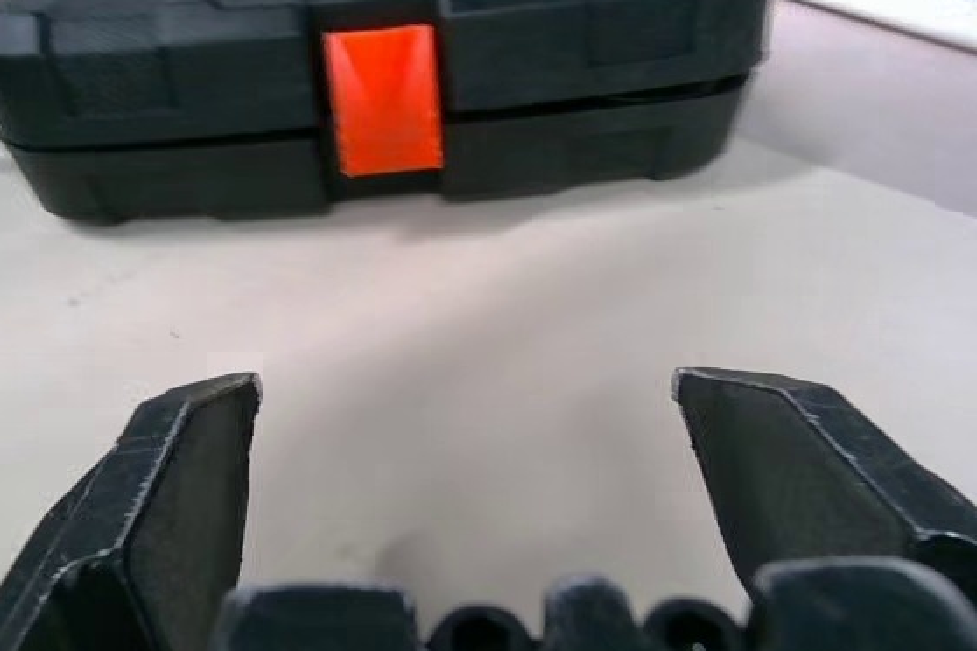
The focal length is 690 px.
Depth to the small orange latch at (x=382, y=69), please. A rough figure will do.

7 inches

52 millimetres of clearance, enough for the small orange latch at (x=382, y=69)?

yes

